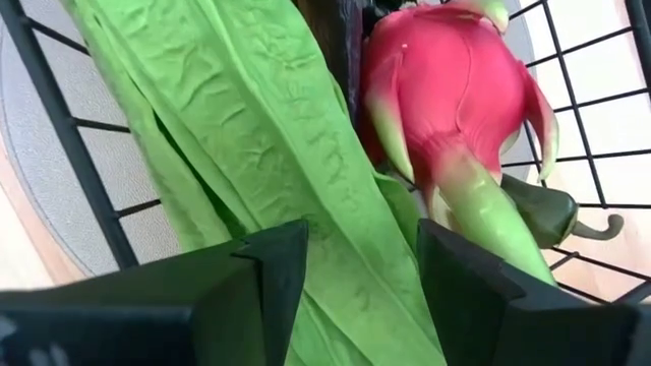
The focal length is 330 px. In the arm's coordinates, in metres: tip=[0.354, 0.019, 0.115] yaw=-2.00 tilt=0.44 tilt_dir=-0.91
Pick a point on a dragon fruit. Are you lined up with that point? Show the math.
Dragon fruit: pixel (448, 92)
Spot straight below the gripper: (350, 237)
Error right in the image ≈ 0.054 m
Error up in the image ≈ 0.062 m
Image right, in the arm's axes = (cos(yaw), sin(yaw)) = (cos(-2.00), sin(-2.00)) = (-0.416, -0.909)
Image up, in the arm's axes = (-sin(yaw), cos(yaw)) = (0.909, -0.416)
Move = error right · image right + error up · image up = 0.054 · (-0.416, -0.909) + 0.062 · (0.909, -0.416) = (0.034, -0.075) m
Target = tip + move = (0.354, 0.019) + (0.034, -0.075) = (0.388, -0.056) m
Distance to move = √(0.034² + (-0.075)²) = 0.082 m
Lined up (within 0.02 m)? 0.082 ≥ 0.02, so no
